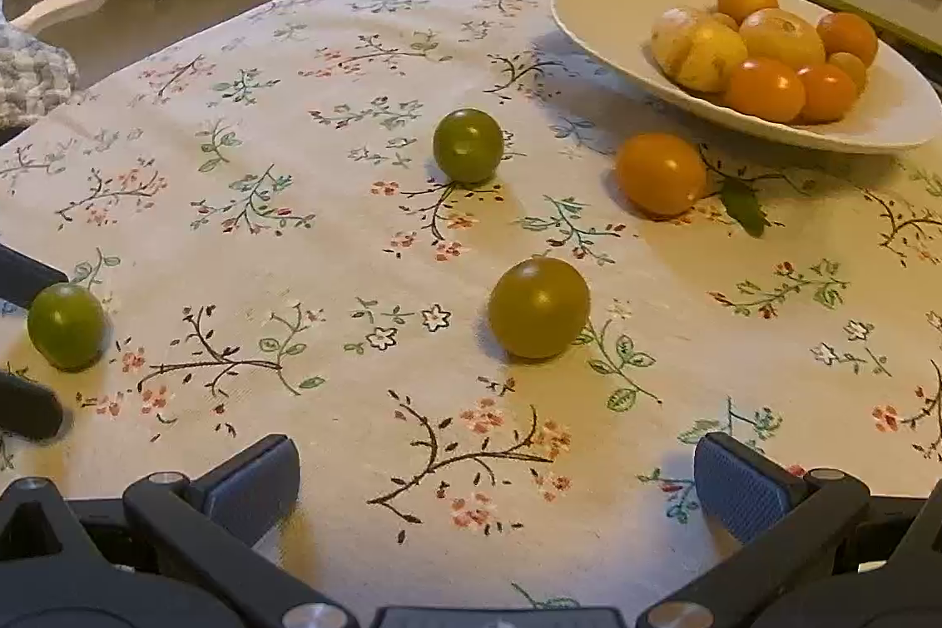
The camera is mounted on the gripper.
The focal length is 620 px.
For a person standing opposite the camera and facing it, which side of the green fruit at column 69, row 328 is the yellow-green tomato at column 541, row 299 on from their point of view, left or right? left
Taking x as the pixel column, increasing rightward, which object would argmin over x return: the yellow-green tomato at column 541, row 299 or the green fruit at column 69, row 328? the green fruit
